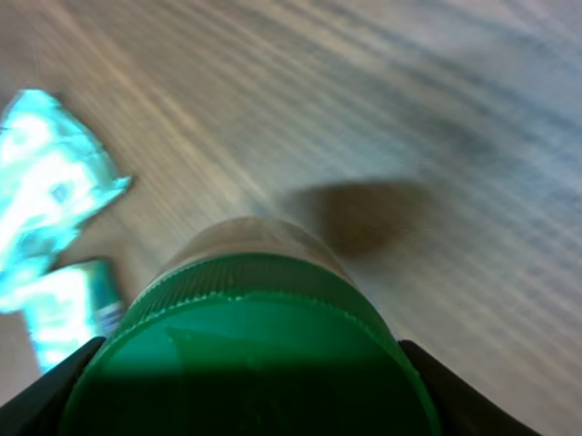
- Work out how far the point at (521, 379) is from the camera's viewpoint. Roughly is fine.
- 174 mm
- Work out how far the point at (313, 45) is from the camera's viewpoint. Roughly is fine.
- 177 mm
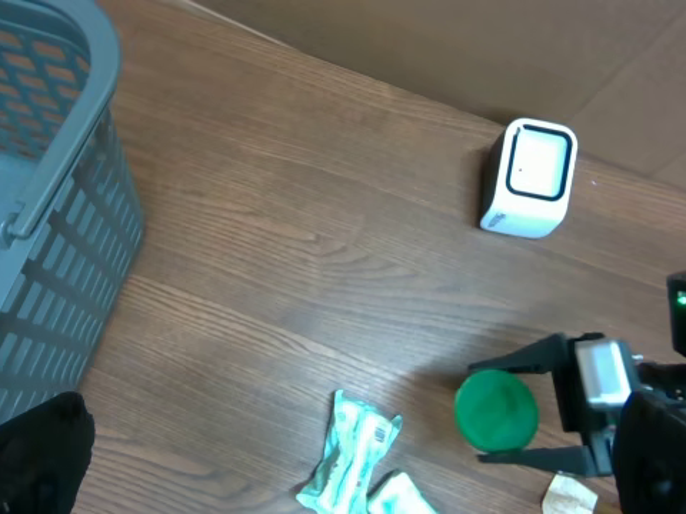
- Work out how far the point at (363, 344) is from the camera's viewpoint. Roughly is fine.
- 536 mm
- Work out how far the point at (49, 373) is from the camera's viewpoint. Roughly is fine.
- 365 mm
